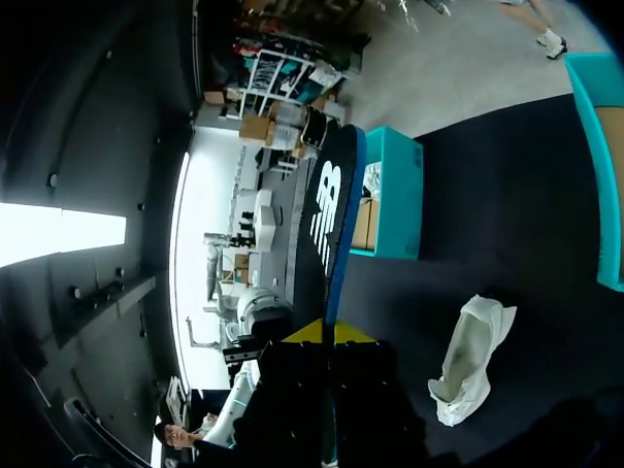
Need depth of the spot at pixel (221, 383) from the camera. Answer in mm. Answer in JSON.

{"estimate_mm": 4328}

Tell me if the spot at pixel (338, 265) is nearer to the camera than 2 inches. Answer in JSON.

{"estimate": false}

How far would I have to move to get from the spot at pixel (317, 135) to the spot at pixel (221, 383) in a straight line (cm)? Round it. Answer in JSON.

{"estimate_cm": 597}

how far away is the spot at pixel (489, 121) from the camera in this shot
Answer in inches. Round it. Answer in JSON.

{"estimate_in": 11}

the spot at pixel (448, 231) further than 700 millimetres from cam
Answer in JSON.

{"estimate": false}

